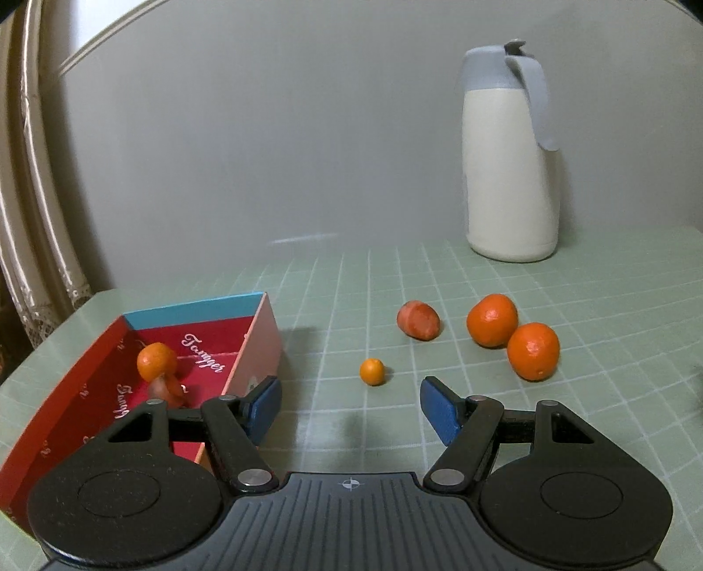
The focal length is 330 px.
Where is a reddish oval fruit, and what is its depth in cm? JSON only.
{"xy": [418, 319], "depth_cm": 26.1}
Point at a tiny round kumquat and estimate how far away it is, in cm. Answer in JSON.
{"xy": [372, 371], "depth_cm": 22.6}
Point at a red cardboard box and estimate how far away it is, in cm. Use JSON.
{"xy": [95, 351], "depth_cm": 22.8}
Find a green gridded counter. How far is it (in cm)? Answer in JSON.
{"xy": [440, 281], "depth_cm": 35.5}
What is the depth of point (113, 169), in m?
0.478
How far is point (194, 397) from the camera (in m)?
0.241
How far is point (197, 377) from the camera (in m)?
0.264
